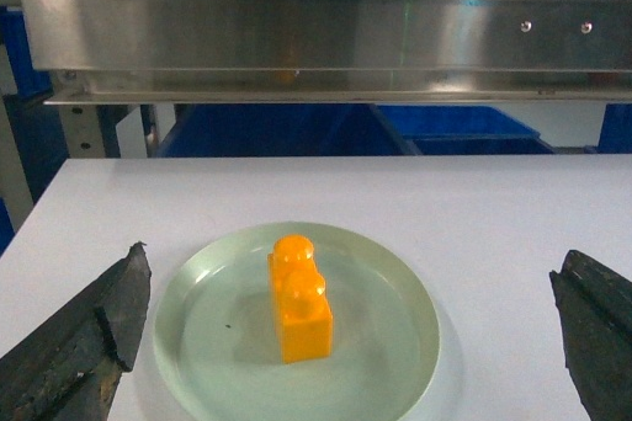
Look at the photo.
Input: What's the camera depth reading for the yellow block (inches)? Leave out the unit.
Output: 11
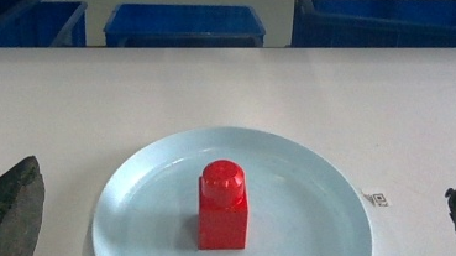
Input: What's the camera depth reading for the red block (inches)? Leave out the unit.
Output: 12
